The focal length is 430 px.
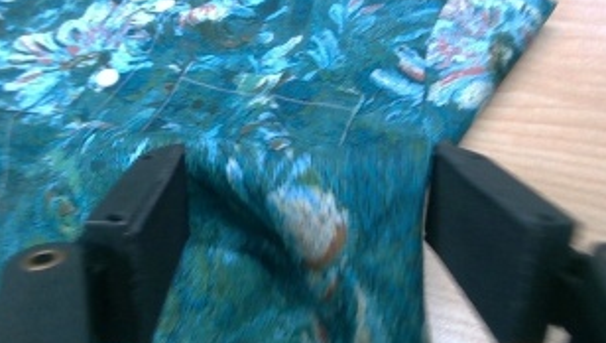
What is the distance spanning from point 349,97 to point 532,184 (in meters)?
0.09

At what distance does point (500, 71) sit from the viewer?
204 millimetres

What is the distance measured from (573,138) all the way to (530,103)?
0.081 feet

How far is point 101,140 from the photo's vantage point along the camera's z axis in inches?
8.02

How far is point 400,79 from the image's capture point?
8.16 inches

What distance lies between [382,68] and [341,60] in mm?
23

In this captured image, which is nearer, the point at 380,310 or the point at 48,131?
the point at 380,310

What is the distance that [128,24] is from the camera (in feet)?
0.87

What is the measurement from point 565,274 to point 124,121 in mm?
204

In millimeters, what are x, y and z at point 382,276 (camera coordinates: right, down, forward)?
(19, 25, 105)

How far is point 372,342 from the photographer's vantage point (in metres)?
0.10

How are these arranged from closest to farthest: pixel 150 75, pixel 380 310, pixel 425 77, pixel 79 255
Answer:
pixel 79 255, pixel 380 310, pixel 425 77, pixel 150 75

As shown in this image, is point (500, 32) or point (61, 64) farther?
point (61, 64)

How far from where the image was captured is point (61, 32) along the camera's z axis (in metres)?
0.27

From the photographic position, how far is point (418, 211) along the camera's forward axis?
0.343 ft

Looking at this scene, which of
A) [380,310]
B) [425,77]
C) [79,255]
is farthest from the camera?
[425,77]

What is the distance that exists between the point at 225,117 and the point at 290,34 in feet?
0.23

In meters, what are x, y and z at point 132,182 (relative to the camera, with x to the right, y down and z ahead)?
(-0.034, 0.002, 0.083)

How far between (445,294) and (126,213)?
0.429ft

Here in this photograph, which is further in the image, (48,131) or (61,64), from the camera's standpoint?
(61,64)

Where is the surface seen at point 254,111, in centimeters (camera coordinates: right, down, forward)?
(-2.5, -3.0, 21.4)

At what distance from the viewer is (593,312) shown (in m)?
0.06

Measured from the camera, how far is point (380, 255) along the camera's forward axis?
0.10 metres
